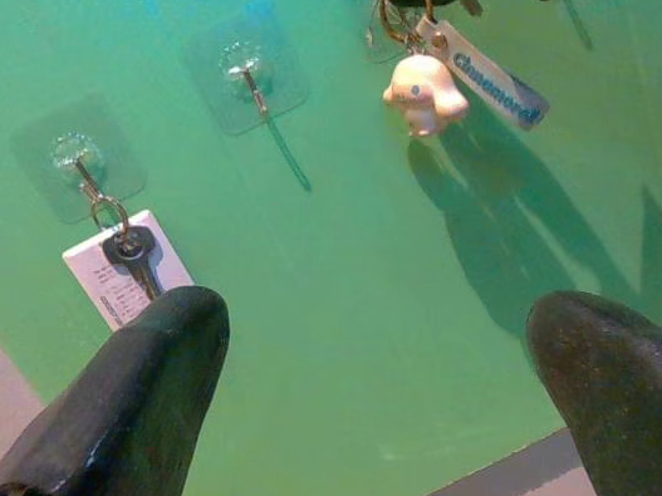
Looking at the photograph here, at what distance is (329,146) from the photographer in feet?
1.006

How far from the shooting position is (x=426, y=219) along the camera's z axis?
12.97 inches

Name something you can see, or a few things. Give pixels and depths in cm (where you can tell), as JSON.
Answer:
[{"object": "blue-lettered tag", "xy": [490, 83]}, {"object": "white plush charm", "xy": [426, 92], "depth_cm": 26.0}]

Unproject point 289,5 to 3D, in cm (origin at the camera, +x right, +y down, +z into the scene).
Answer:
(-2.2, -13.1, 28.0)

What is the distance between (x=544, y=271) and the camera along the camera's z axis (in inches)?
13.95

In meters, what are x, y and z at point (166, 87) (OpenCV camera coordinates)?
(-0.088, -0.086, 0.280)

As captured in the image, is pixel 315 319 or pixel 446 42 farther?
pixel 315 319

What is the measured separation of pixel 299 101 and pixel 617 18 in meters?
0.199

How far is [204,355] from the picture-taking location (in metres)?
0.092

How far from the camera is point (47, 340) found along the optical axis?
1.007 feet

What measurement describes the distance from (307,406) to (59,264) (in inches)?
7.18

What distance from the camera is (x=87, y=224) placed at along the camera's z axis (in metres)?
0.291

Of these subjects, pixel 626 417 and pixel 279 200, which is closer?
pixel 626 417

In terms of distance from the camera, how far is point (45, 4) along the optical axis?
0.258 meters

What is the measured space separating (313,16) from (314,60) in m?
0.023

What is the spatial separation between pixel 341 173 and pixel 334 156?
0.011 m

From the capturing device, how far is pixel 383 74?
298 mm

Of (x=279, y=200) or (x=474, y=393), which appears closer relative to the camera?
(x=279, y=200)
